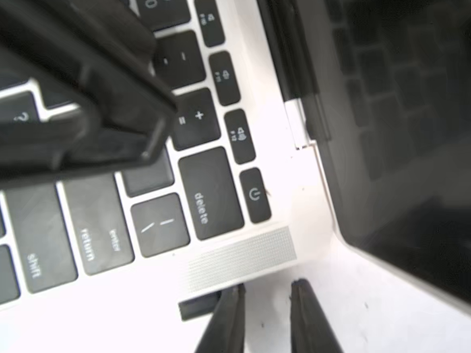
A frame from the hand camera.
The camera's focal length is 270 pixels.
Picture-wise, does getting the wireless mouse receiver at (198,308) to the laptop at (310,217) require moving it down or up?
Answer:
up
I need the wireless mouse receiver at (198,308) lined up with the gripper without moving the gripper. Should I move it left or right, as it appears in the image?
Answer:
right
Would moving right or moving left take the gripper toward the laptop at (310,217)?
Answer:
right
